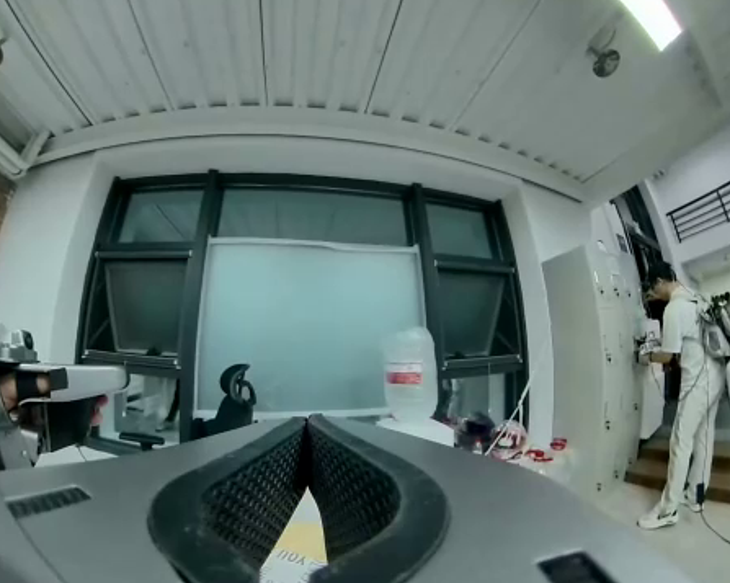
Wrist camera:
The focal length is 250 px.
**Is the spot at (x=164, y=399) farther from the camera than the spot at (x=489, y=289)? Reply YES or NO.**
NO.

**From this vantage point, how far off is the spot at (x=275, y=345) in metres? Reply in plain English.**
Measured from the camera, the spot at (x=275, y=345) is 1.50 m away.

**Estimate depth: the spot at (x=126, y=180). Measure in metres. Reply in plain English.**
The image puts the spot at (x=126, y=180) at a depth of 1.35 m.

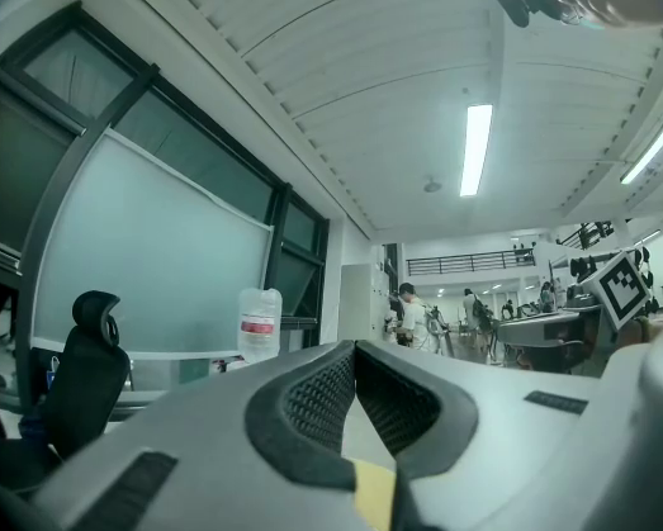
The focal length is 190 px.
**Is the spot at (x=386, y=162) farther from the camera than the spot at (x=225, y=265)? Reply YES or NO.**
YES.

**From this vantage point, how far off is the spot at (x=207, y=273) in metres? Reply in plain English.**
Measured from the camera, the spot at (x=207, y=273) is 1.31 m away.

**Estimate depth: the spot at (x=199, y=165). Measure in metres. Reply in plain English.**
The image puts the spot at (x=199, y=165) at a depth of 1.27 m.

